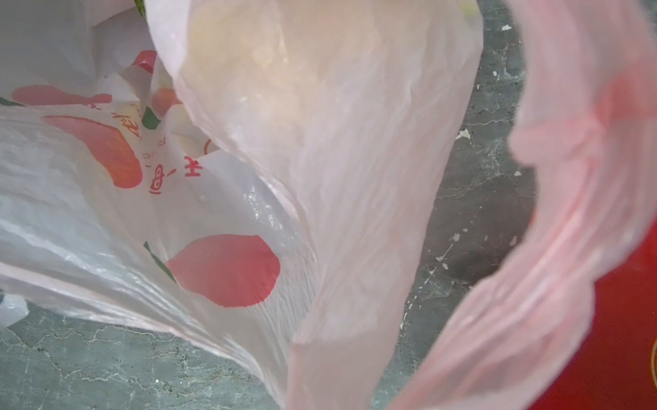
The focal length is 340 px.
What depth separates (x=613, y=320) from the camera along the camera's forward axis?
184 millimetres

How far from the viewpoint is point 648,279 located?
0.611ft

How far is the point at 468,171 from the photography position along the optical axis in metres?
0.239

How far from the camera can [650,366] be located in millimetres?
172

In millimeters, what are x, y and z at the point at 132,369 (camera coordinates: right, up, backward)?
(-144, -115, -259)

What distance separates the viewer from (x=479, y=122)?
0.249 meters

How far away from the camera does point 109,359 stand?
26.6cm

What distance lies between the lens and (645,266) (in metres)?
0.189

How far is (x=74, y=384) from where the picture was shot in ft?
0.876

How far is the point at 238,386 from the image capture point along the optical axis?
23.4 cm
